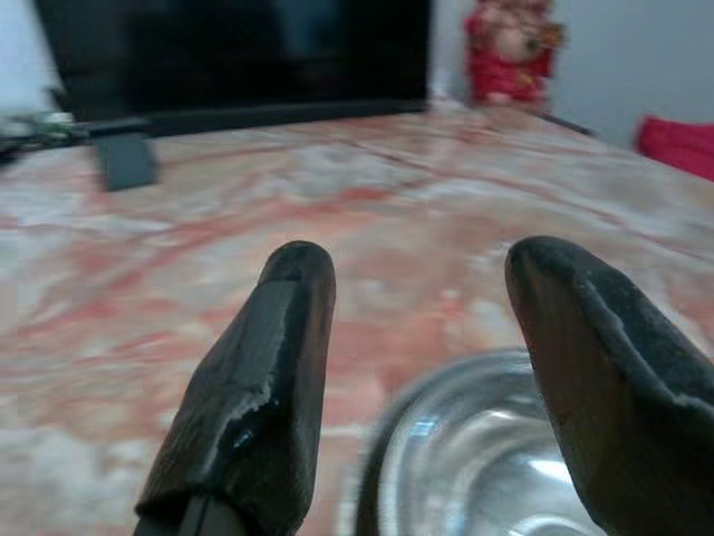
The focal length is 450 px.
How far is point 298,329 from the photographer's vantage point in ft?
0.217

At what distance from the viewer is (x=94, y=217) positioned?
1.602ft

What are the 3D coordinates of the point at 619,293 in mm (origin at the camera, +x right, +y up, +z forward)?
(42, -6, 70)

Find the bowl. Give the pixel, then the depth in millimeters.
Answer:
(468, 469), 198 millimeters

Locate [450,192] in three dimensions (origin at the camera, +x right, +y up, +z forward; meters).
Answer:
(0.112, 0.078, 0.522)

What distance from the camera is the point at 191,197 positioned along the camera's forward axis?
20.79 inches

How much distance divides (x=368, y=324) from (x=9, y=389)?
22.9 cm

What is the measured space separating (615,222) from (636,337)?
451mm

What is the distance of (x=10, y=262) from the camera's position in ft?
1.337

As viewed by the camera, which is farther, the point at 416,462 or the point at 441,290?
the point at 441,290

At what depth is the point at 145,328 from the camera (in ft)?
1.043

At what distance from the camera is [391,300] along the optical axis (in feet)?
1.113

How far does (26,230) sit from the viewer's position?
46.7 centimetres

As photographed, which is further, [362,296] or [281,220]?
[281,220]

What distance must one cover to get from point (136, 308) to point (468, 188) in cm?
38.1

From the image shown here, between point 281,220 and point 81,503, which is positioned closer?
point 81,503

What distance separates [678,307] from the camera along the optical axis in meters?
0.324

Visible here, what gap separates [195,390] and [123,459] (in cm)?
21.0
